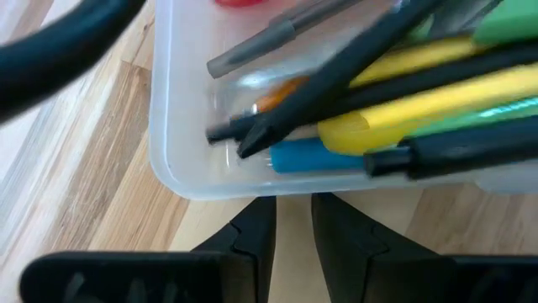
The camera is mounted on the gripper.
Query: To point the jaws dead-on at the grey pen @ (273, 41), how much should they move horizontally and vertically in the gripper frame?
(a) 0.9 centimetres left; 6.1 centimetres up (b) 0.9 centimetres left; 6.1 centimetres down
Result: a
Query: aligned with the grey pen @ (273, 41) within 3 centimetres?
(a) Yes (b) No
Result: b
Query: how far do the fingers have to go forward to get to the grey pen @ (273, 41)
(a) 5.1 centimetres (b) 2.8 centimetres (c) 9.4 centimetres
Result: b
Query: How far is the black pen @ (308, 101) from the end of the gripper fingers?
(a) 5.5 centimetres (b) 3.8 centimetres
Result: a
